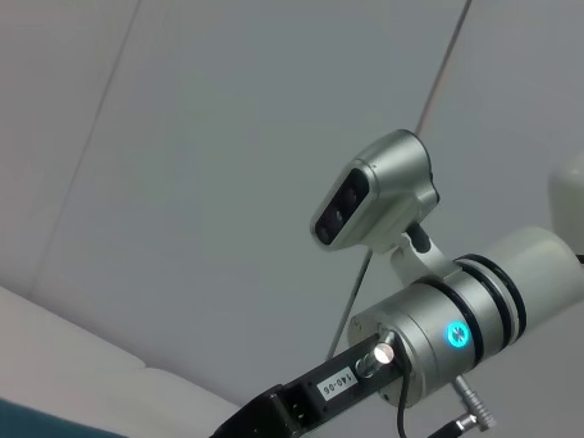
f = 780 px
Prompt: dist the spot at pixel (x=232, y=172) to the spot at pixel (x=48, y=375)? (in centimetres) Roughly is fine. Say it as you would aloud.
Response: Thirty-three centimetres

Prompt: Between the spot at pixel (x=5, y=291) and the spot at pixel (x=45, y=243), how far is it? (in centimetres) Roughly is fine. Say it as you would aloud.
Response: Eight centimetres

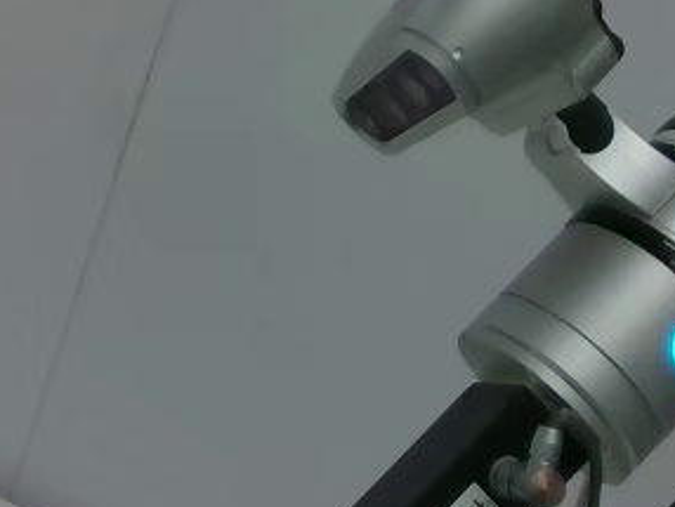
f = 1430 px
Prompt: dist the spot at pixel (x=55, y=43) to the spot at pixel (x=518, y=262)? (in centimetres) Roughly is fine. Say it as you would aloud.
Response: Thirty-nine centimetres

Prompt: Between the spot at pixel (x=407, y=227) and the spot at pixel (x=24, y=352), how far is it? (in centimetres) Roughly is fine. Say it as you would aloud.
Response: Thirty-one centimetres

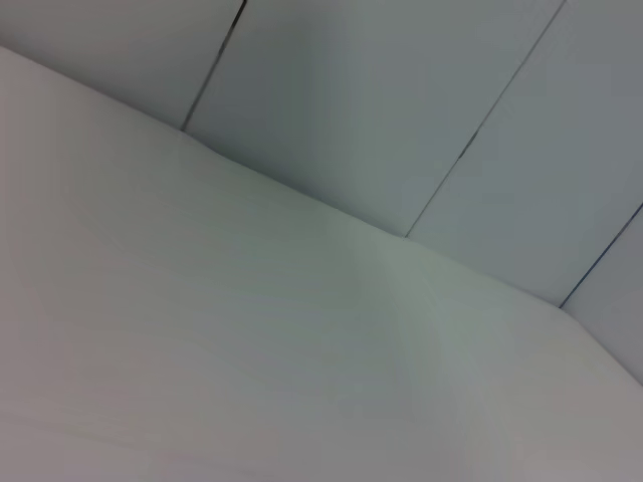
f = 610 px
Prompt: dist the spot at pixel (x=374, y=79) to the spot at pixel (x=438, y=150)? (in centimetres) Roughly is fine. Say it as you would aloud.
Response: Sixteen centimetres

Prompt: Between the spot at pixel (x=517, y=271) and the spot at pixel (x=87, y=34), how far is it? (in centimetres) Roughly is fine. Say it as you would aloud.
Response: Eighty centimetres

